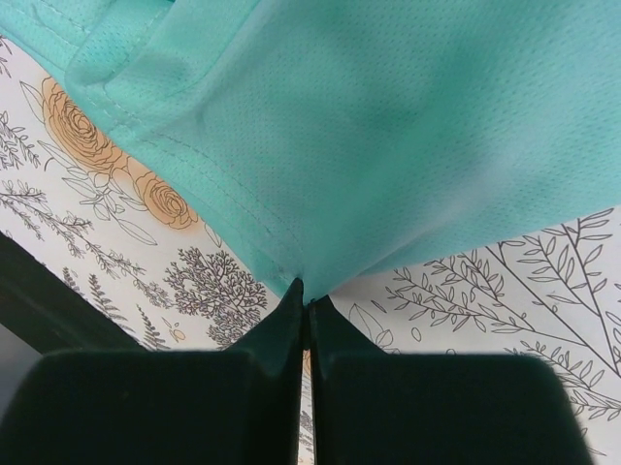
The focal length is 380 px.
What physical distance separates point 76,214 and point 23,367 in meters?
0.243

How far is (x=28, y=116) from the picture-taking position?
15.3cm

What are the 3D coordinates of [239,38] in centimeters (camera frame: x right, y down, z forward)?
(-1.9, -5.3, 10.0)

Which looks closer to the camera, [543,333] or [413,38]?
[413,38]

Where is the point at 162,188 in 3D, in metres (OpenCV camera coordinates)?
(-0.058, -0.019, 0.150)

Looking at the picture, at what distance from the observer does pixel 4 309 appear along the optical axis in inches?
10.75

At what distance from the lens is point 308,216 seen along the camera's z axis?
129 millimetres

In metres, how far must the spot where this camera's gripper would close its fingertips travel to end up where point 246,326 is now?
0.051

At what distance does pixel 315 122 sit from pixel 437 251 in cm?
5.4

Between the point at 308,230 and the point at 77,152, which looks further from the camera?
the point at 77,152

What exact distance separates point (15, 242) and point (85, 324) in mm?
64

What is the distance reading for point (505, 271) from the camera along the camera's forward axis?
0.392 ft

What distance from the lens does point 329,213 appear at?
0.405 ft

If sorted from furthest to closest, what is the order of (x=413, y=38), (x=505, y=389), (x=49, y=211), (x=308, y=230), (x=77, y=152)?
(x=49, y=211) → (x=77, y=152) → (x=308, y=230) → (x=413, y=38) → (x=505, y=389)

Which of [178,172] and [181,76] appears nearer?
[181,76]

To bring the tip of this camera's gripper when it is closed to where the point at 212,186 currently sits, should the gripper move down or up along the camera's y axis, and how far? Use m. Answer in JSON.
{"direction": "up", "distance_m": 0.037}

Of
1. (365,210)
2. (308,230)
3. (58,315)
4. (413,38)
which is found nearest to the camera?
(413,38)

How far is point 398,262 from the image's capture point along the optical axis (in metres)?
0.125

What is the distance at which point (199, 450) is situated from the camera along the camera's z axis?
29mm

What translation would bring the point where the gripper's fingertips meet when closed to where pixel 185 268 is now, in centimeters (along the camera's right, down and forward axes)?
(-5.6, -0.4, 2.5)

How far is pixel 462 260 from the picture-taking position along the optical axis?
12.2 cm

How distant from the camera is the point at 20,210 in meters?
0.194

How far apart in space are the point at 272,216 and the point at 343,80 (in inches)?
2.08

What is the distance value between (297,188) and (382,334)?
0.072 m

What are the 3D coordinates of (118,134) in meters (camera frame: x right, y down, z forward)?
(-0.065, -0.035, 0.128)

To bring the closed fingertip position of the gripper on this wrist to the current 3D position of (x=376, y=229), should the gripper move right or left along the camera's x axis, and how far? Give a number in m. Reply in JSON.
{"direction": "right", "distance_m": 0.020}
